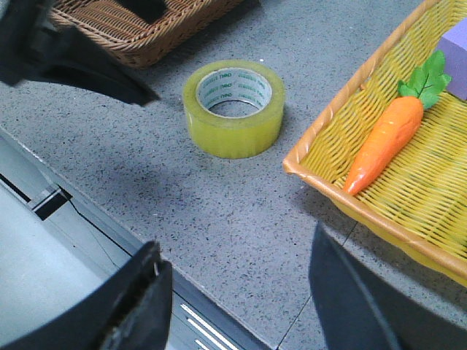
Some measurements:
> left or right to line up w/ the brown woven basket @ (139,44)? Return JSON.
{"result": "left"}
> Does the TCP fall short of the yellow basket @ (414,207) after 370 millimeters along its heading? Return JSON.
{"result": false}
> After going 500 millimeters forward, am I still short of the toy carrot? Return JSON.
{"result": false}
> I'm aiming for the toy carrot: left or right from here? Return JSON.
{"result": "right"}
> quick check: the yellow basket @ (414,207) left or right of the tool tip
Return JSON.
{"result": "right"}
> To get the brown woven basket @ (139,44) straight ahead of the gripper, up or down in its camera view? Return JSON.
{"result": "up"}
